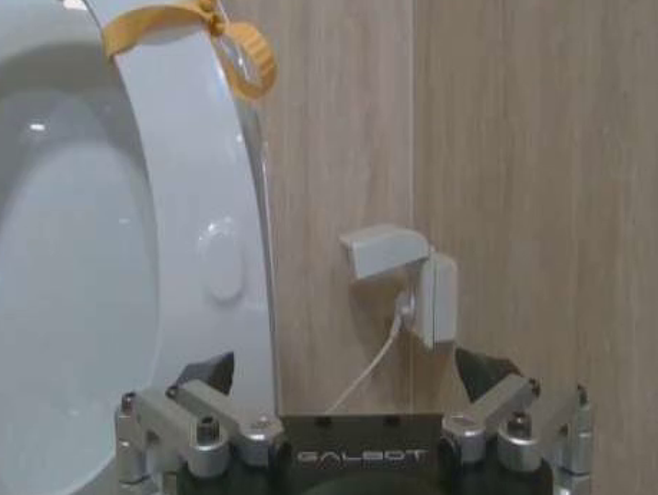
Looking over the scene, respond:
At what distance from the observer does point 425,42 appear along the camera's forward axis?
2.507 feet

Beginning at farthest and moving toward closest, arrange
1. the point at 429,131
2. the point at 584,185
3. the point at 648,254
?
the point at 429,131, the point at 584,185, the point at 648,254

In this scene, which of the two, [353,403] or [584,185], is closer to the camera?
[584,185]

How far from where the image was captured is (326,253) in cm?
76.6

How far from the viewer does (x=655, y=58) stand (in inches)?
14.35

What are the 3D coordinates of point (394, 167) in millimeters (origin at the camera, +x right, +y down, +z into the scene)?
(113, -104, 797)

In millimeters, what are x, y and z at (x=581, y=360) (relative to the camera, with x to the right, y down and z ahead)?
(245, 82, 449)

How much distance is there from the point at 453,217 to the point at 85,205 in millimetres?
493

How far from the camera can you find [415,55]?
0.800 metres

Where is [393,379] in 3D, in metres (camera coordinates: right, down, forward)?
(0.108, 0.165, 0.783)

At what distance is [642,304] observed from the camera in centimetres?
38.2

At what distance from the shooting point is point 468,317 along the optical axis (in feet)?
2.145

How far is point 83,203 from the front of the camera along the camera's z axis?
0.388 metres

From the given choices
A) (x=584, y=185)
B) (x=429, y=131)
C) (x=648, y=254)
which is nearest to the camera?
(x=648, y=254)

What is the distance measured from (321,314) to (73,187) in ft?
1.452

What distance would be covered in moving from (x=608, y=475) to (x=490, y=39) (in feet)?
1.291

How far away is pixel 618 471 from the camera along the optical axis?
0.411m

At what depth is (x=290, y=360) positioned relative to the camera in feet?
2.453

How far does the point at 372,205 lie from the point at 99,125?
1.563 ft

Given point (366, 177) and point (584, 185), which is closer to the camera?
point (584, 185)

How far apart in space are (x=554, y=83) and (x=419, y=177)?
32.8cm

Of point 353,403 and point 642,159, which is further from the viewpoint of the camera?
point 353,403

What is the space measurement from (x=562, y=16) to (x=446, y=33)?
249 millimetres
